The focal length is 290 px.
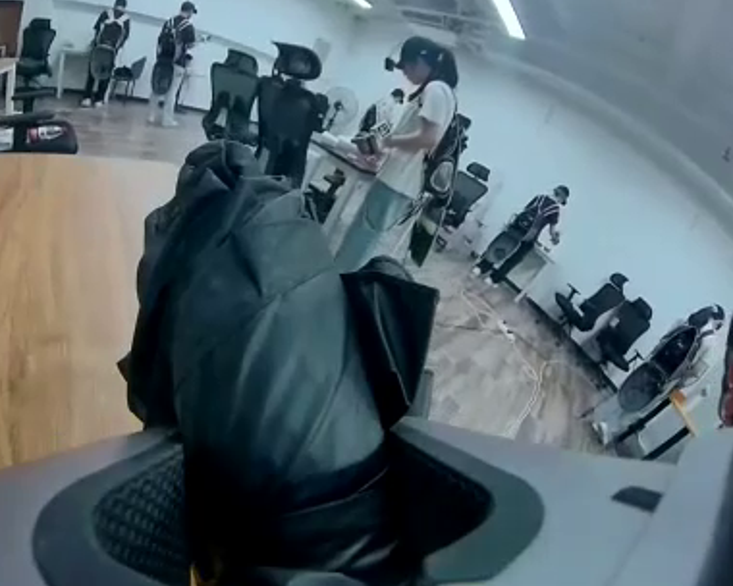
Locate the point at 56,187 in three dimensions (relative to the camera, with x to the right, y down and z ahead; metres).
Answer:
(-0.427, -0.155, 0.247)

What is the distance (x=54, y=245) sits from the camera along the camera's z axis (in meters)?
0.195

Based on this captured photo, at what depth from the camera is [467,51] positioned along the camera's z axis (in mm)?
3781

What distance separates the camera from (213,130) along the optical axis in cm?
207.6

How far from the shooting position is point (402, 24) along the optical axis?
3.998 metres

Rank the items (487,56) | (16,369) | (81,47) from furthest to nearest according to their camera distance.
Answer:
(487,56) → (81,47) → (16,369)

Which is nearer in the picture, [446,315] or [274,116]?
[274,116]

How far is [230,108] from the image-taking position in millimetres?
2004

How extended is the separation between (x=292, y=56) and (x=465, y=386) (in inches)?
82.17

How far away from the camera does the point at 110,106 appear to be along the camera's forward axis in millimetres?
2470

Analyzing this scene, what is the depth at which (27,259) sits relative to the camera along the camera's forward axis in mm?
164

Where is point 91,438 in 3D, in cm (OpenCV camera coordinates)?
(-17.3, 10.2, 12.5)

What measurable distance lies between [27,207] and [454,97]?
1.565 metres

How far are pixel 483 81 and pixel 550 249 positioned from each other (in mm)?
2692

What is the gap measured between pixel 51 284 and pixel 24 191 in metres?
0.212

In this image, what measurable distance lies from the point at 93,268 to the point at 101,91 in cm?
446.5

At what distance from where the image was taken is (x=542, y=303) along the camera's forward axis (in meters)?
4.313

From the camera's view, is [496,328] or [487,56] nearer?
[496,328]

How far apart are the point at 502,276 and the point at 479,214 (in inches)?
45.83

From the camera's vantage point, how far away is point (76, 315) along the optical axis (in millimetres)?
170

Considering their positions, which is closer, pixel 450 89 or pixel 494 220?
pixel 450 89

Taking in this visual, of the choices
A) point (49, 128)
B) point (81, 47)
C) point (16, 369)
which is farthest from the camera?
point (81, 47)

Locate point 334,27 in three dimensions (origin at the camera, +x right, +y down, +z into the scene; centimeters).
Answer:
(-27.9, -504.0, 439.7)
